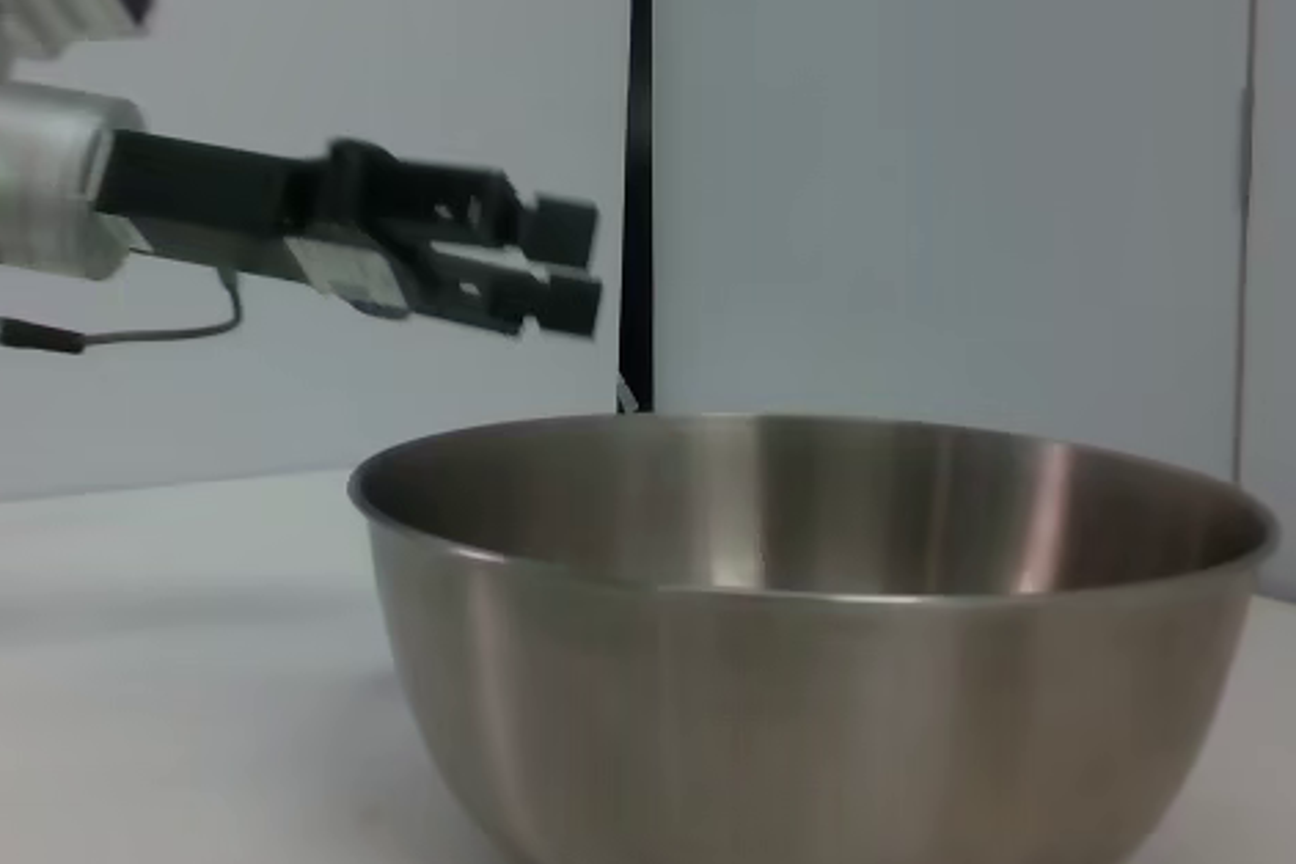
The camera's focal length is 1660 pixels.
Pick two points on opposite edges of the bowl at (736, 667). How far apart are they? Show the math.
Actual span ~ 17.6 cm
Edges: (400, 668), (1228, 668)
Span in the image = 1228 - 400 = 828 px
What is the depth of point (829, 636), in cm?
30.9
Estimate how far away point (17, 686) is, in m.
0.539
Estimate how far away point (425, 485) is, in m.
0.462
